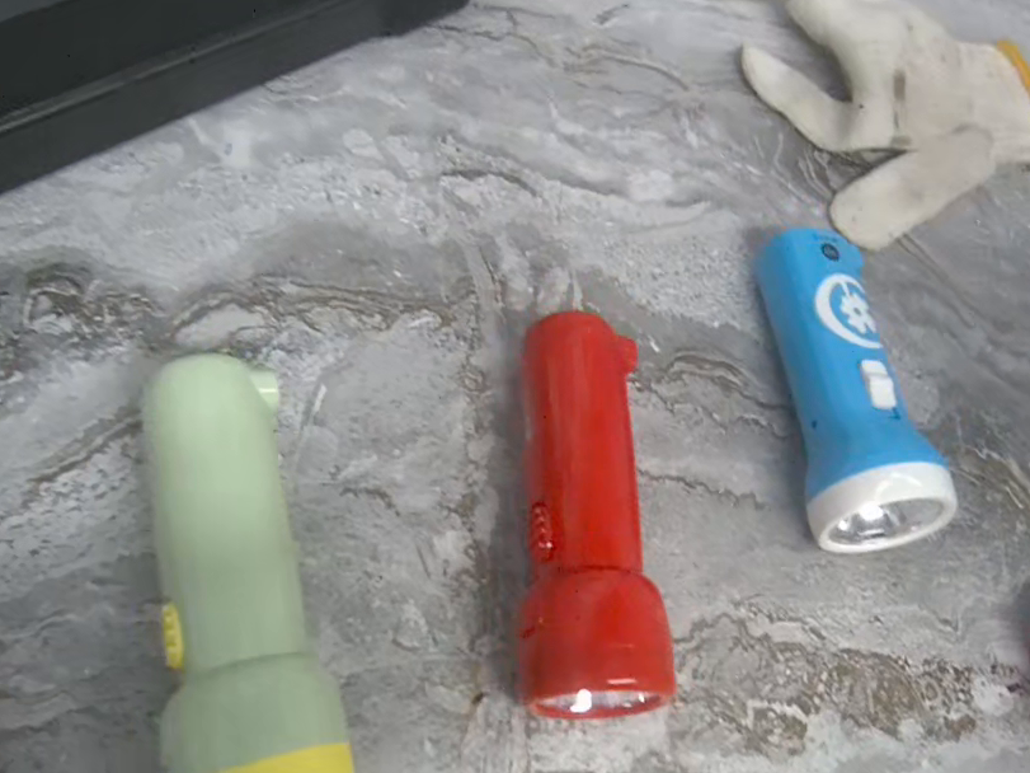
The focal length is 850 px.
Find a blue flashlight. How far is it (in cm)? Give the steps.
Position in the image: (882, 483)
Endpoints: (823, 231), (890, 547)
Span in the image = sqrt((890 - 823)**2 + (547 - 231)**2) = 323 px
True span ~ 11.6 cm
Distance from the camera = focal length * true span / span in the image = 850 * 11.6 / 323 = 30.5 cm
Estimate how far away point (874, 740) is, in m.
0.29
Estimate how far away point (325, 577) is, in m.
0.26
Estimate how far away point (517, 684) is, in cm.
26.7
